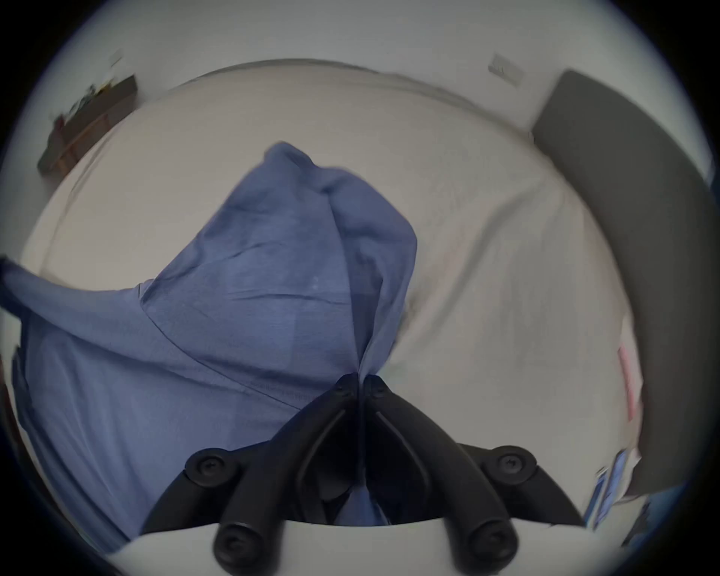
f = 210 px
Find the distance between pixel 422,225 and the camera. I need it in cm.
~18 cm

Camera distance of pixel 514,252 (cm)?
~19 cm

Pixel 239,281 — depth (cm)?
~13 cm

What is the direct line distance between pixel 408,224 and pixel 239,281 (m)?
~0.14 m

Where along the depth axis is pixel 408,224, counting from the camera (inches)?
~7 in

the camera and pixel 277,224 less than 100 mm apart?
no

